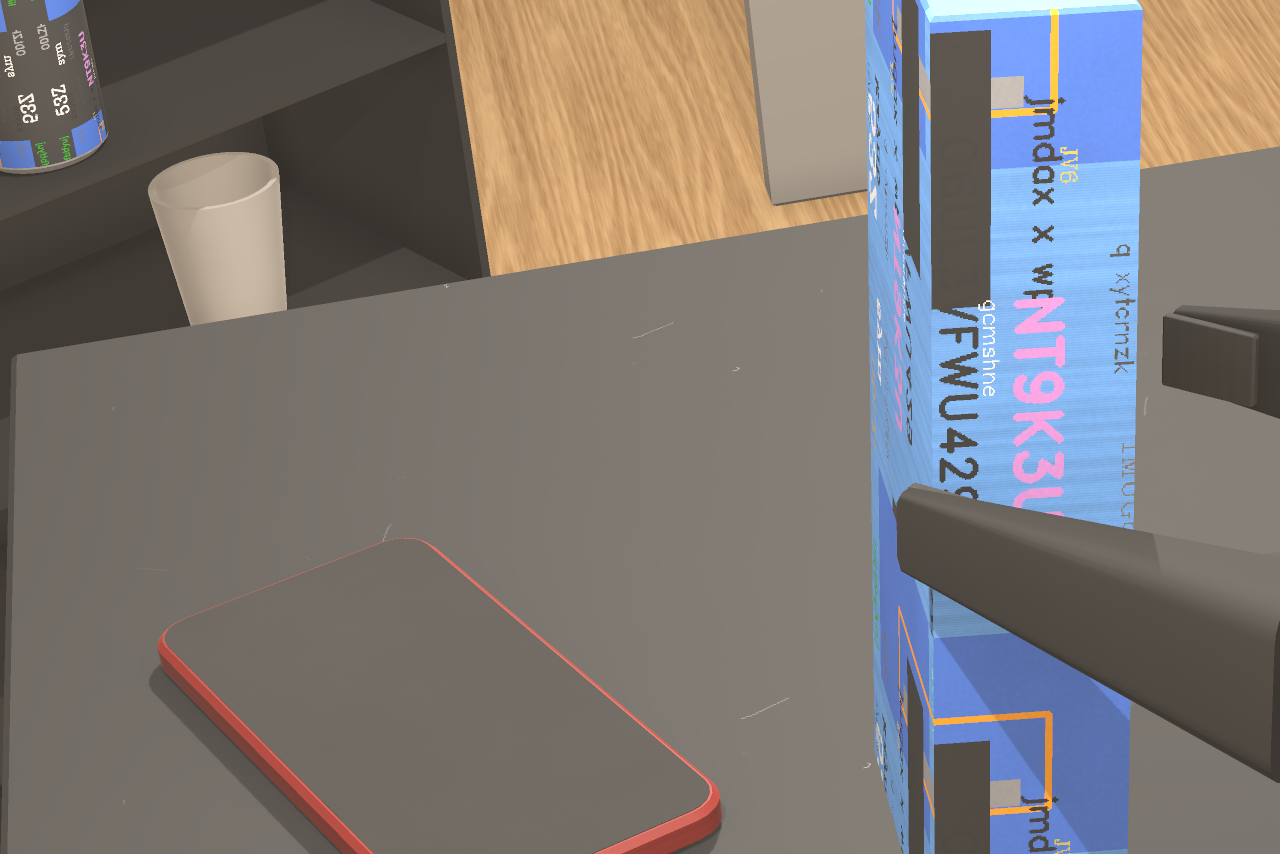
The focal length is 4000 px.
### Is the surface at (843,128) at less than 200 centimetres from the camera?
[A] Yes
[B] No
[B] No

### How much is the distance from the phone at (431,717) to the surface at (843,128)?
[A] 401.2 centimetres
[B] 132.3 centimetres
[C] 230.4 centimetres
[C] 230.4 centimetres

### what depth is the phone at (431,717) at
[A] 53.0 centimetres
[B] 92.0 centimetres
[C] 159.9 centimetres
[B] 92.0 centimetres

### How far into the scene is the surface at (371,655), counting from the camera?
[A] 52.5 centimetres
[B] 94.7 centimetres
[B] 94.7 centimetres

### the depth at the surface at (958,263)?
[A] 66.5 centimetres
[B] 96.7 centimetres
[A] 66.5 centimetres

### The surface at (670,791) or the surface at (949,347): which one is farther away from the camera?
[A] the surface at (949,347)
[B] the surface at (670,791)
[B] the surface at (670,791)

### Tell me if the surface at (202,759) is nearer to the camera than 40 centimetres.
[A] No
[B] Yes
[A] No

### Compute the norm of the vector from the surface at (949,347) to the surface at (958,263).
1.5 centimetres

